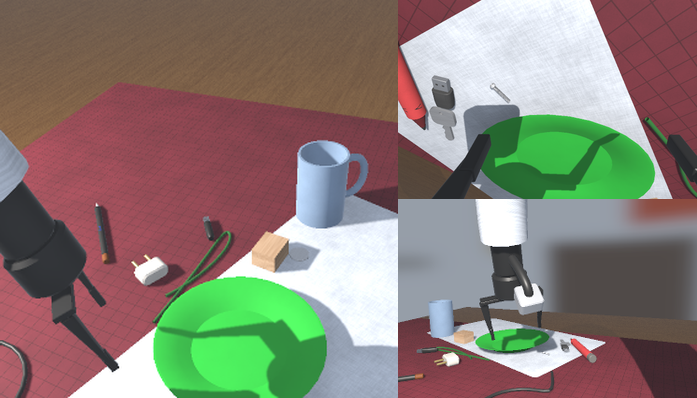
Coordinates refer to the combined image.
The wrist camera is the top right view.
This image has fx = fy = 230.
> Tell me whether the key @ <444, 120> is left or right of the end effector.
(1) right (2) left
2
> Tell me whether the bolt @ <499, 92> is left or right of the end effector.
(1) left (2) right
1
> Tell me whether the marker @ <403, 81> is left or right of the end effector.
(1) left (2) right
1
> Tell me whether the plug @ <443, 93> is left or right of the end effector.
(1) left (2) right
1
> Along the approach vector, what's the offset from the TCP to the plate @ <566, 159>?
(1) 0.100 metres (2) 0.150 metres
1
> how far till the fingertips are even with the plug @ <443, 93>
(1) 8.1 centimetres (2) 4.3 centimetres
1
